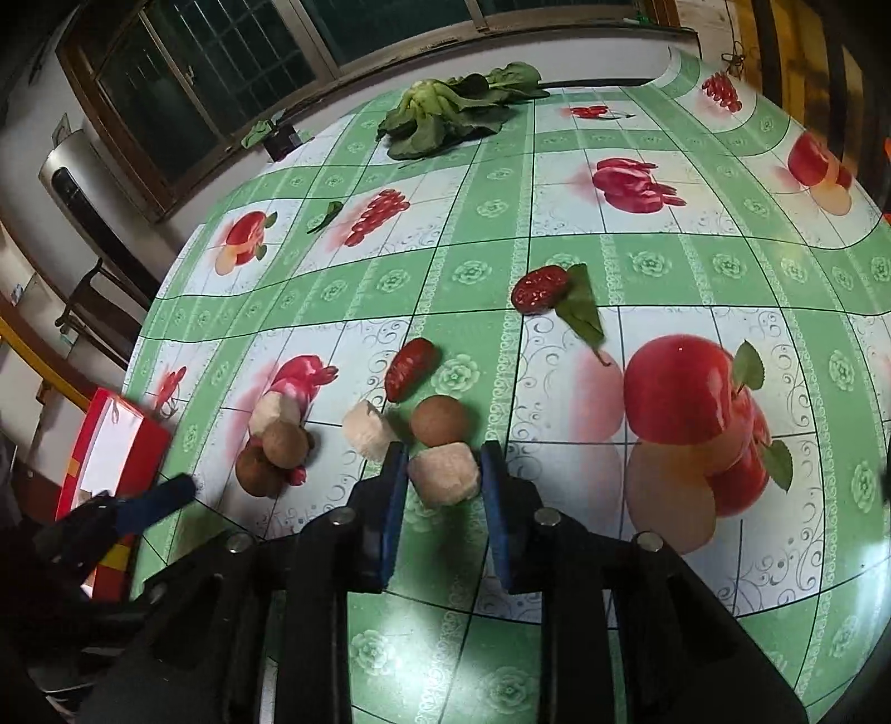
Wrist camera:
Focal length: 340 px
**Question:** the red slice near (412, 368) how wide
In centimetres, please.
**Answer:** It measures about 1.8 cm.

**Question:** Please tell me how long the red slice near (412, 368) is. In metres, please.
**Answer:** I make the red slice near (412, 368) about 0.033 m.

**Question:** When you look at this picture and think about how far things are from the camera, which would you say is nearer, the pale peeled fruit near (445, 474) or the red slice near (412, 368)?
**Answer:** Pretty sure it's the pale peeled fruit.

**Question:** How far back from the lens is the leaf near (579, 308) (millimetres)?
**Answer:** It's 146 mm away.

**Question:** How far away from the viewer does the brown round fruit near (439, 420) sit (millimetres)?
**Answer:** About 128 mm.

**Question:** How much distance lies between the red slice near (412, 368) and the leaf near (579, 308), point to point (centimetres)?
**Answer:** It's about 8.0 cm.

